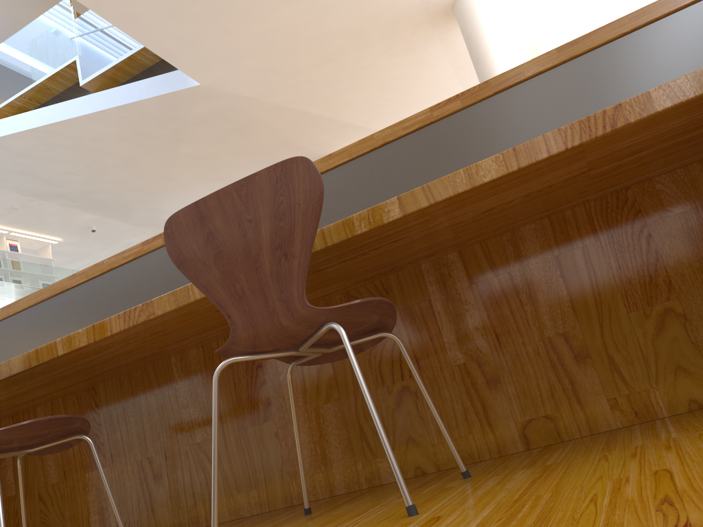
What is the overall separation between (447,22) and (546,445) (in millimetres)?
4571

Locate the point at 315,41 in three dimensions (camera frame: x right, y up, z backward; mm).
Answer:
(-313, 1929, -5287)

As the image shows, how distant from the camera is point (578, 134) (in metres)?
1.18

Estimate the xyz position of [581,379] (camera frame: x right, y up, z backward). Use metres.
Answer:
(0.58, -0.29, -1.53)

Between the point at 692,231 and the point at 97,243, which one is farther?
the point at 97,243

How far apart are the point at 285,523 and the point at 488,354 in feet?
2.20

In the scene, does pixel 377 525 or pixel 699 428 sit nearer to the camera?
pixel 377 525

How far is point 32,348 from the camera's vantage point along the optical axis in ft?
8.00

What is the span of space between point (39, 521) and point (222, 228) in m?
1.67

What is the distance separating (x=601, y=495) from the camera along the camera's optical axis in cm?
74

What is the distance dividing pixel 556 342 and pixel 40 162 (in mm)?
7722

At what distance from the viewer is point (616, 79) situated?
1643 millimetres

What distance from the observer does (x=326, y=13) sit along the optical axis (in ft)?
16.1

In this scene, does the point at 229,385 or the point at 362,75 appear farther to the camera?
the point at 362,75

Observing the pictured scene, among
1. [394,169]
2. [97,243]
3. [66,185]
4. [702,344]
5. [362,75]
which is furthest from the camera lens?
[97,243]

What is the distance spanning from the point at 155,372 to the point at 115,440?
0.29 metres

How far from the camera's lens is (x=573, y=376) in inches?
60.5

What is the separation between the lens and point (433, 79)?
628cm

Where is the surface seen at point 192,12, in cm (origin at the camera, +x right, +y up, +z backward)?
(-120, 190, -460)

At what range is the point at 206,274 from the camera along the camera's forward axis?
126 centimetres

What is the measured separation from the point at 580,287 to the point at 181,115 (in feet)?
18.3

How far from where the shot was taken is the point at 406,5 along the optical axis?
4977mm

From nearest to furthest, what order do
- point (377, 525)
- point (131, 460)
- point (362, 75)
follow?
point (377, 525) < point (131, 460) < point (362, 75)
